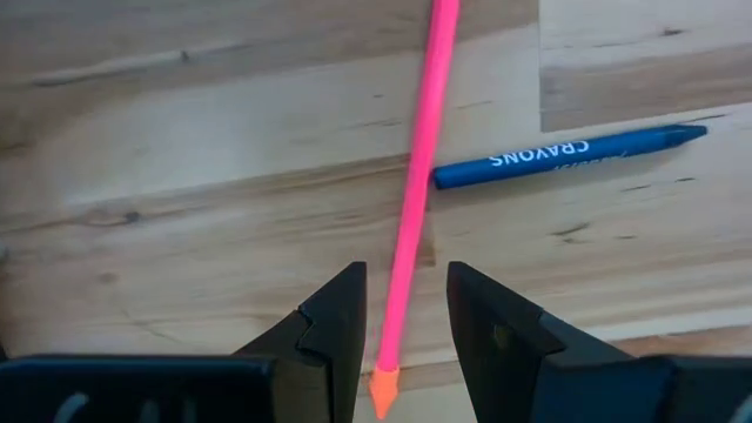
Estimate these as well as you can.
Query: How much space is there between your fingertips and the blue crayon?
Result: 2.6 in
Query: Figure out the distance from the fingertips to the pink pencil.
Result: 1.1 in
